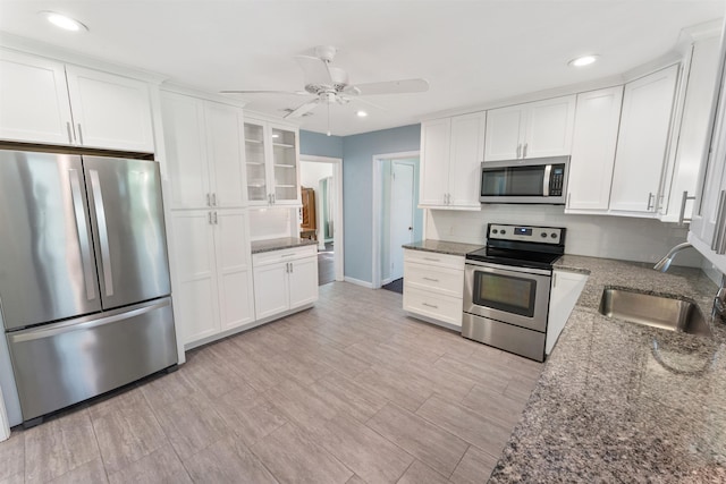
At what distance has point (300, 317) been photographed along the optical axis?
12.5 feet

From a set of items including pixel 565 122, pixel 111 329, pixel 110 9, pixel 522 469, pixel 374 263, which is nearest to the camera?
pixel 522 469

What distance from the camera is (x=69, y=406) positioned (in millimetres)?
2137

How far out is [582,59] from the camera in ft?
6.89

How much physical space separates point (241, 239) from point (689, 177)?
3689 millimetres

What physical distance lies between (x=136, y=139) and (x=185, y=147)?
440 mm

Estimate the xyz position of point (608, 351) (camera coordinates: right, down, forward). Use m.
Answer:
(0.94, 0.42, 1.13)

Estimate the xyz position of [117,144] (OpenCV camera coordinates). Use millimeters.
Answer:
(-1880, -747, 2256)

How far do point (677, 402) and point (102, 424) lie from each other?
304 centimetres

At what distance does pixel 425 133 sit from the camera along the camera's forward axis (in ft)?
11.9

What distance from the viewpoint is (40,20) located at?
1.64 m

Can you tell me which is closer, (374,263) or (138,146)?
(138,146)

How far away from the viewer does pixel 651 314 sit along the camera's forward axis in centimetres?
184

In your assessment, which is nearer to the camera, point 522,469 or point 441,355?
point 522,469

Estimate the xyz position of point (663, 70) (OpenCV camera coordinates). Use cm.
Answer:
(214, -122, 210)

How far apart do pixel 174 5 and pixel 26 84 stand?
4.09 ft

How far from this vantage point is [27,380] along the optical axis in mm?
1938

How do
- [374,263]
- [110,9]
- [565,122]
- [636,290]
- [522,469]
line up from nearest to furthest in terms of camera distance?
[522,469]
[110,9]
[636,290]
[565,122]
[374,263]

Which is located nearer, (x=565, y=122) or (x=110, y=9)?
(x=110, y=9)

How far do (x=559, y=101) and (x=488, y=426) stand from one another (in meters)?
2.80

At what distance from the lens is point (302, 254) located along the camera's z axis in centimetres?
386

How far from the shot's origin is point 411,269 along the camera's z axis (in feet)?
11.8

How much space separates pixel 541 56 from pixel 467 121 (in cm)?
119
